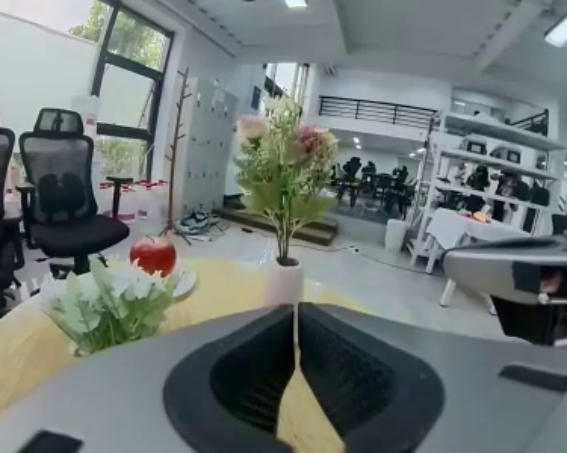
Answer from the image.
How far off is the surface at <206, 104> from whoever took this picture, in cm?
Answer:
Roughly 252.4 cm from the viewpoint.
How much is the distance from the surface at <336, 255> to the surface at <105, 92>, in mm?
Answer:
About 3198 mm, straight-line.
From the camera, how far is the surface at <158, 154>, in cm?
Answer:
Its depth is about 268.0 cm.
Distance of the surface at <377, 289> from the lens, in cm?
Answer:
Roughly 190.7 cm from the viewpoint.
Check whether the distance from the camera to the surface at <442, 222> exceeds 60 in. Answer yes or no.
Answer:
Yes.
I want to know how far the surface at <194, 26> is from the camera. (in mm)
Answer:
Maybe 2236 mm.
